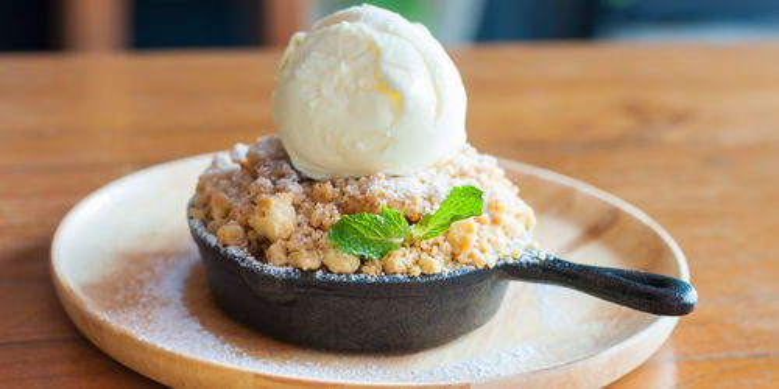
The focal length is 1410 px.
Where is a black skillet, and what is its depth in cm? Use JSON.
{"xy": [404, 297], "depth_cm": 45.2}
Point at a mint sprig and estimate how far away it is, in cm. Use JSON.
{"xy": [396, 226], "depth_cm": 45.2}
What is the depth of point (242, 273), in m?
0.459
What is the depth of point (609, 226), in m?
0.563
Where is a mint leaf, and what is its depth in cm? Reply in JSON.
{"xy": [370, 232], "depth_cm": 44.9}
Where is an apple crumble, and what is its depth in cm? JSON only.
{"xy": [310, 207], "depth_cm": 46.9}
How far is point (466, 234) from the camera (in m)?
0.460
